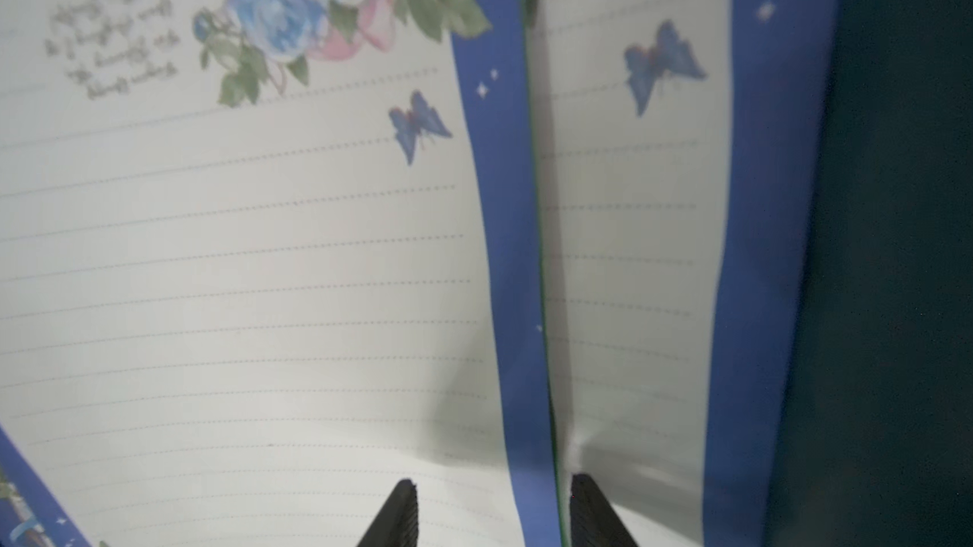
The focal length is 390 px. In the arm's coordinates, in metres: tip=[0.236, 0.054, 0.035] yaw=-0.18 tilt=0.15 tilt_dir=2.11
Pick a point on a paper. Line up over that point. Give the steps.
Paper: at (212, 301)
Where the gripper would land: (495, 467)
Error right in the image: about -0.072 m
Error up in the image: about 0.042 m
Image right, in the arm's axes = (cos(yaw), sin(yaw)) = (cos(-0.18), sin(-0.18)) = (0.984, -0.179)
Image up, in the arm's axes = (-sin(yaw), cos(yaw)) = (0.179, 0.984)
Move = error right * image right + error up * image up = -0.072 * (0.984, -0.179) + 0.042 * (0.179, 0.984) = (-0.063, 0.054) m
New position = tip + move = (0.236, 0.054) + (-0.063, 0.054) = (0.173, 0.108) m
Length of the move = sqrt((-0.063)^2 + 0.054^2) = 0.083 m
Lined up to begin with (within 0.02 m)? 0.083 >= 0.02, so no
